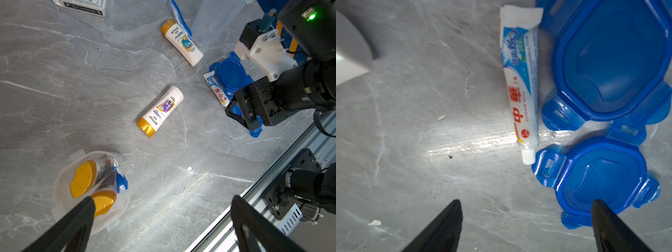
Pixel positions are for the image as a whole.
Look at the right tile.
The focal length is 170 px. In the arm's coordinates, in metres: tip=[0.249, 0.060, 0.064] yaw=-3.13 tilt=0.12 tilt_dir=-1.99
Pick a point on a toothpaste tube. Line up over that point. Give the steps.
Toothpaste tube: at (522, 83)
Where the gripper would land: (525, 165)
Offset right in the image: about -0.003 m
Offset up in the image: about 0.061 m
Image right, in the arm's axes = (cos(yaw), sin(yaw)) = (cos(-3.13), sin(-3.13)) = (-1.000, -0.012)
Image up, in the arm's axes = (-sin(yaw), cos(yaw)) = (0.012, -1.000)
Move = offset right * image right + offset up * image up = -0.003 * (-1.000, -0.012) + 0.061 * (0.012, -1.000) = (0.004, -0.061) m
Target = tip + move = (0.249, 0.060) + (0.004, -0.061) = (0.253, -0.001) m
Distance to move = sqrt(0.004^2 + (-0.061)^2) = 0.061 m
Lined up before the move (within 0.02 m)? 0.061 >= 0.02, so no
